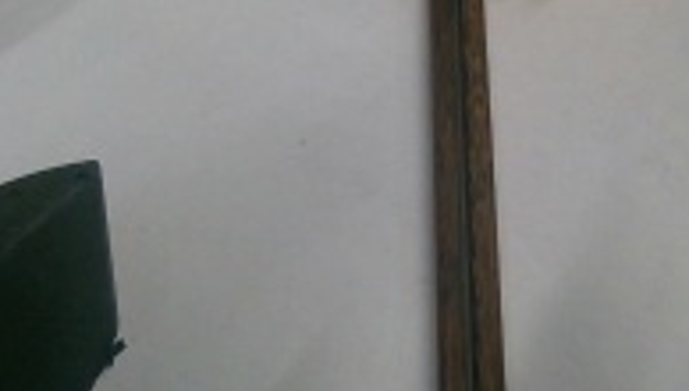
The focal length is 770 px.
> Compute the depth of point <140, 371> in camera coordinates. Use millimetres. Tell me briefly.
Close to 133 millimeters.
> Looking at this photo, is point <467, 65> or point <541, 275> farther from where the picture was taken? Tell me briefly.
The farther one is point <467, 65>.
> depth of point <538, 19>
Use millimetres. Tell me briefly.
The camera is 191 millimeters from point <538, 19>.
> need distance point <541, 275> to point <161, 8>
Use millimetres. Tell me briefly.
Estimated: 106 millimeters.
